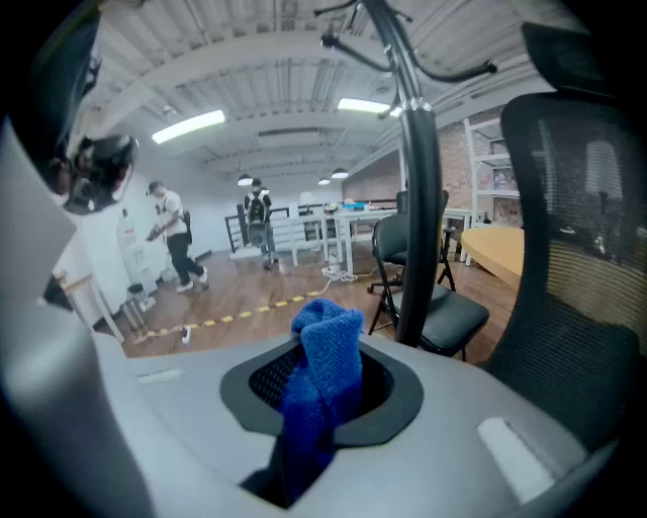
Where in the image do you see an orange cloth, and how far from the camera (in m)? no orange cloth visible
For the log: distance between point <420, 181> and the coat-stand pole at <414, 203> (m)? 0.031
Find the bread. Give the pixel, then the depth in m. not in this picture
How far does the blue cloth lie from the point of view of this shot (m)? 0.074
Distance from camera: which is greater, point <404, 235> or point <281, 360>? point <404, 235>
